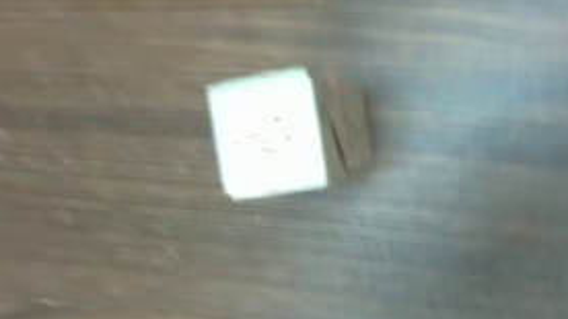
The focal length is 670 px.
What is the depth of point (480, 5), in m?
0.249
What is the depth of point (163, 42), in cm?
28.1
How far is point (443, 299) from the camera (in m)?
0.268
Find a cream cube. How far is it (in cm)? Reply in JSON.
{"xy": [293, 140], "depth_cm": 17.8}
